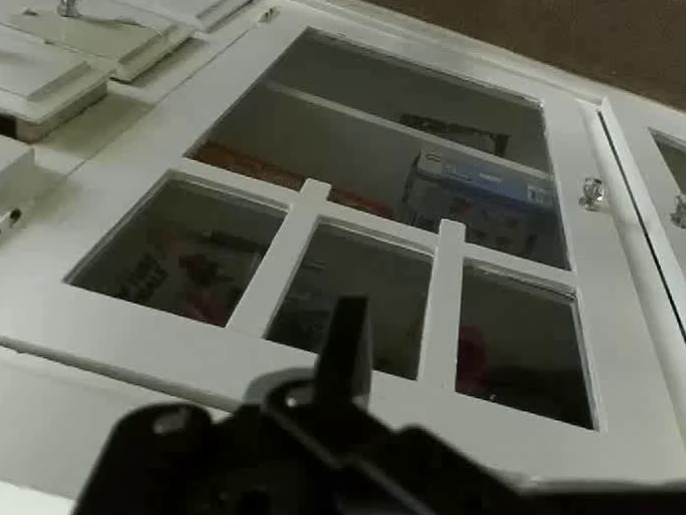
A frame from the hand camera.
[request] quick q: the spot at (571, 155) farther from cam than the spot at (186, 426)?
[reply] Yes.
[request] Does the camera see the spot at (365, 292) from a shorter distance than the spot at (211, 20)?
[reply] Yes.
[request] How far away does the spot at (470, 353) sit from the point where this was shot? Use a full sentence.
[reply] The range from the camera to the spot at (470, 353) is 53.7 cm.
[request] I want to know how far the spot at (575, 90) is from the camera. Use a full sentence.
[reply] The spot at (575, 90) appears at a camera distance of 120.6 cm.
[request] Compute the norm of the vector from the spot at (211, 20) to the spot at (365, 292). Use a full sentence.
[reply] The estimated distance from the spot at (365, 292) to the spot at (211, 20) is 51.8 cm.
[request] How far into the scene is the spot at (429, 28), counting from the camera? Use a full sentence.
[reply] From the viewpoint of this photo, the spot at (429, 28) is 125.4 cm away.
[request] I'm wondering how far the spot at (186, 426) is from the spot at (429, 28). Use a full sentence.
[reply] The Euclidean distance from the spot at (429, 28) to the spot at (186, 426) measures 123.0 cm.
